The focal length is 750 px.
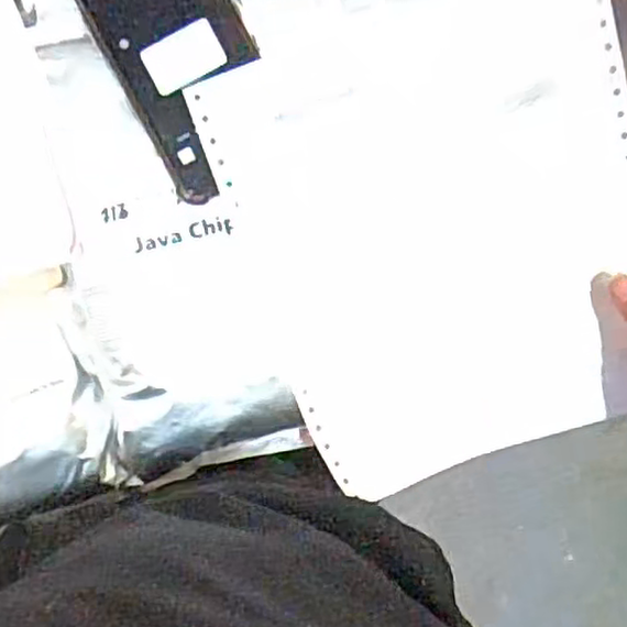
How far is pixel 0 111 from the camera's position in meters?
0.44

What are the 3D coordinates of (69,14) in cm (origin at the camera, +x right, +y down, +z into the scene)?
(-14.2, -17.2, 44.2)

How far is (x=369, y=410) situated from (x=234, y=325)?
0.337 ft

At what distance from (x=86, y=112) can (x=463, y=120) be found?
21.9 centimetres

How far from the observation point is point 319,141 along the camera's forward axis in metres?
0.44

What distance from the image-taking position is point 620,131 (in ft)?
1.47

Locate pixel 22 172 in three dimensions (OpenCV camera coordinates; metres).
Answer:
(-0.171, -0.082, 0.439)

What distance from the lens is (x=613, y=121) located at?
0.45 meters

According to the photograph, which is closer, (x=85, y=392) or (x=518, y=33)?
(x=518, y=33)

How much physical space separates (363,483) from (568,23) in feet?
0.96

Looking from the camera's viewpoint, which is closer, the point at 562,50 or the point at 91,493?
the point at 562,50

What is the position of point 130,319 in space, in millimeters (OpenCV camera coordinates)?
(-112, 4, 456)

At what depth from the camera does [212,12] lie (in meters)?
0.43

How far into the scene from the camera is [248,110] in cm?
43.4

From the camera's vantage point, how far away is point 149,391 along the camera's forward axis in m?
0.46

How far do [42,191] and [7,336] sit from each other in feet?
0.31

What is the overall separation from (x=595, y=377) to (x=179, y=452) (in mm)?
269

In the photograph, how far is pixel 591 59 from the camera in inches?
17.29

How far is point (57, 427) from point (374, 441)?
0.669 feet

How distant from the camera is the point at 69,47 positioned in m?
0.44
